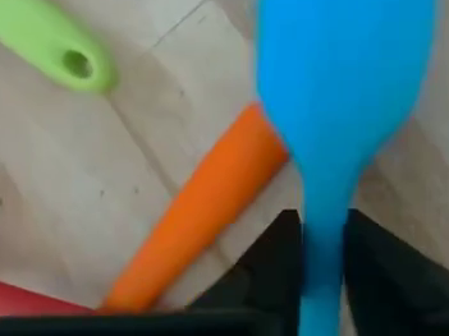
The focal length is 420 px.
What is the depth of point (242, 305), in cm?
6.0
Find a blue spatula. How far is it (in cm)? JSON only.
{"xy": [343, 58], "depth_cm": 8.5}
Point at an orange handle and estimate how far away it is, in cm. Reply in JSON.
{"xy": [202, 201], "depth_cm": 11.3}
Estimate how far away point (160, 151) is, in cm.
12.4
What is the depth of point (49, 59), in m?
0.107
